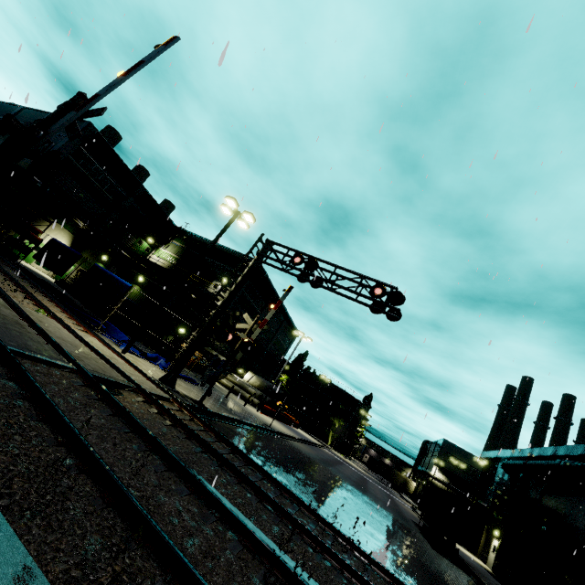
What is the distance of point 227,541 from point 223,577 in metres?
0.90

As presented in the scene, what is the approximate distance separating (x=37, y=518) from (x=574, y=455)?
1178 inches

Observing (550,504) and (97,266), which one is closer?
(97,266)

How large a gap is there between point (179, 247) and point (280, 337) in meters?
22.6

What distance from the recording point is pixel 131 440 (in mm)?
6188

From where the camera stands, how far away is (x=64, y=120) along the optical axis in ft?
18.8

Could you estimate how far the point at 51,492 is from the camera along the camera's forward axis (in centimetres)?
358

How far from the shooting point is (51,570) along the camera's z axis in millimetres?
2789

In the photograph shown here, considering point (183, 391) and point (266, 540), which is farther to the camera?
point (183, 391)

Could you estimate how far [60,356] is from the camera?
8086 mm

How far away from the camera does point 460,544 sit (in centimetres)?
2022

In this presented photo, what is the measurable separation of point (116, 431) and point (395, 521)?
21964mm

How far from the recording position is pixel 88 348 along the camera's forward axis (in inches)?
429

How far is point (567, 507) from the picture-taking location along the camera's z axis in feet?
68.1

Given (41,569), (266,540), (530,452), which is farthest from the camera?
(530,452)

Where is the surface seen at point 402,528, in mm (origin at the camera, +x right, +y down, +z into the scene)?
(7208, 15462, 19141)

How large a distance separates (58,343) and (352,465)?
5720 cm

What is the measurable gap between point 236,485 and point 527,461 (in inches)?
1148

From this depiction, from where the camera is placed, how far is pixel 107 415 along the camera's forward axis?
6594mm

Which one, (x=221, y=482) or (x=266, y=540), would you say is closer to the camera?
(x=266, y=540)

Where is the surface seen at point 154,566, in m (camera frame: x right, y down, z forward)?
(-1.62, 3.22, 3.44)

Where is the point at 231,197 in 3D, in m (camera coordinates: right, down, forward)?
(-3.42, -5.32, 16.44)

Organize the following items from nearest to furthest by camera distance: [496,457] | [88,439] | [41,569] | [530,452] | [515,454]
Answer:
1. [41,569]
2. [88,439]
3. [530,452]
4. [515,454]
5. [496,457]
